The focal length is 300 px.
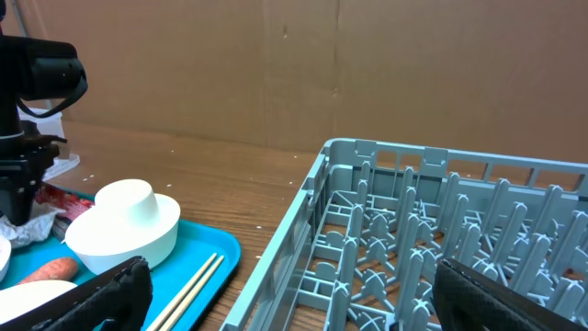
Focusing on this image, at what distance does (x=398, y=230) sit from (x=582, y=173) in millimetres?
225

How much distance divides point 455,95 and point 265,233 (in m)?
0.400

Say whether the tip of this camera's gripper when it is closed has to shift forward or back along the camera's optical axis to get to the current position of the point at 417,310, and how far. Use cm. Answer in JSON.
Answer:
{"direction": "forward", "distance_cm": 10.0}

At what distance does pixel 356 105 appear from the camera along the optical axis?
57.7 cm

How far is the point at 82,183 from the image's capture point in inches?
20.70

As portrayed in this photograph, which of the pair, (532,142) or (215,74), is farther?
(215,74)

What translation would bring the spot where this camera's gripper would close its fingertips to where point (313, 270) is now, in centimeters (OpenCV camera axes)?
(2.6, 8.7, 24.5)

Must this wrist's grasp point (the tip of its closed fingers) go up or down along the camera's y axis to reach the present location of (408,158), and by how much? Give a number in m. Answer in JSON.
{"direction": "up", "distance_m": 0.043}

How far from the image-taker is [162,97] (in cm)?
71.7

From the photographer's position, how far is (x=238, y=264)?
0.354 metres

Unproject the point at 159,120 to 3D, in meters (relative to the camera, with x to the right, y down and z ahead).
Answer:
(-0.332, -0.109, 0.749)

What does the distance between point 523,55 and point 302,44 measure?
361 millimetres

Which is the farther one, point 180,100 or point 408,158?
point 180,100

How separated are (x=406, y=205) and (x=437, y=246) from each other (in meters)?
0.073

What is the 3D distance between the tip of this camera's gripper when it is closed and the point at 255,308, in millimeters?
142

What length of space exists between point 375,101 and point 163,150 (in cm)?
46.4

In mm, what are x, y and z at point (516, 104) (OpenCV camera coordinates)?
(376, -100, 492)

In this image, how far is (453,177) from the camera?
1.208 feet

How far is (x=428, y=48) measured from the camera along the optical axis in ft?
1.639

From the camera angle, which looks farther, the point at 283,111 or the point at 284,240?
the point at 283,111

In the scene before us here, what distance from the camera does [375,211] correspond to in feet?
1.387

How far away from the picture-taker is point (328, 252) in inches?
13.97

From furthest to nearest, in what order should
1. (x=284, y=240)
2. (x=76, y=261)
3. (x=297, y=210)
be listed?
(x=76, y=261)
(x=297, y=210)
(x=284, y=240)

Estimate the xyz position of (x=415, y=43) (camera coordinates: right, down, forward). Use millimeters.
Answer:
(211, -205, 503)

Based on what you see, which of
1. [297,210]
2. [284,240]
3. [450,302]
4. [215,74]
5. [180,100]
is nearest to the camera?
[450,302]

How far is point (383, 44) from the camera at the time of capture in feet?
1.705

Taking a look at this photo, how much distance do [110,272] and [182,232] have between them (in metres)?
0.338
